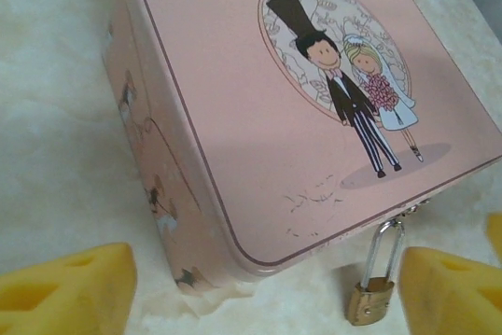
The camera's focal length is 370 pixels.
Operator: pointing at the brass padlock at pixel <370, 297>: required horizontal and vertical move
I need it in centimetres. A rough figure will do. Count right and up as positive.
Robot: +7, -12
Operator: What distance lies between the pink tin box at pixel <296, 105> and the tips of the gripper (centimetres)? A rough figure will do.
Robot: 10
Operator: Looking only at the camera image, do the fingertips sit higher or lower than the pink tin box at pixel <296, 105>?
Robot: lower
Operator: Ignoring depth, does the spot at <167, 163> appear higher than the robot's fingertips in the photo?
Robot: yes
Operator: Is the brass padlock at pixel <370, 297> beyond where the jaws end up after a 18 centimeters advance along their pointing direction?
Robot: no
